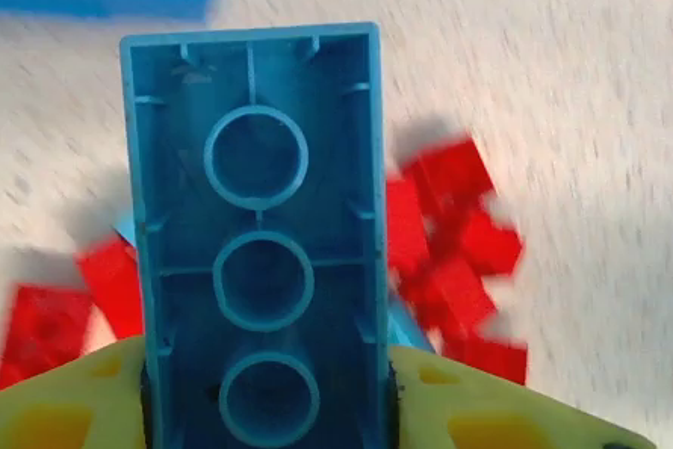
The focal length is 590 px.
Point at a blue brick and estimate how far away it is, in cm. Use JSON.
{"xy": [257, 147], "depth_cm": 8.7}
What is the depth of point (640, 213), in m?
0.321
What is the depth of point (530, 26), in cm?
33.3
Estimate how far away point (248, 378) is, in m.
0.088
